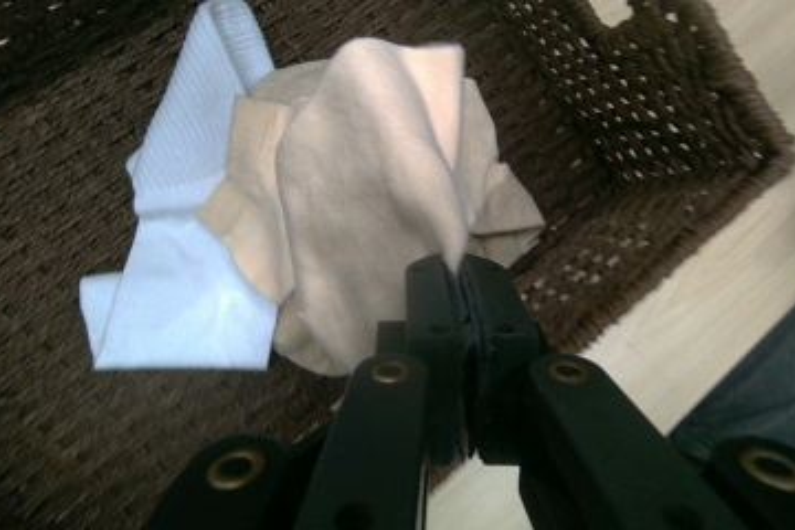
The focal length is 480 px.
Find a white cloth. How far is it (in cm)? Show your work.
Location: (177, 314)
Edge pixels: (177, 62), (177, 367)
Size in pixels = 367 - 62 = 305 px
Physical size ~ 15.1 cm
Distance from the camera = focal length * physical size / size in pixels = 480 * 15.1 / 305 = 23.8 cm
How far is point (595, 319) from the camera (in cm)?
19.4
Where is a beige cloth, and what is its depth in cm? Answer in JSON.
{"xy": [369, 184], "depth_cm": 13.2}
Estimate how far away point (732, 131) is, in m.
0.214
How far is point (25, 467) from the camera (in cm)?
23.6
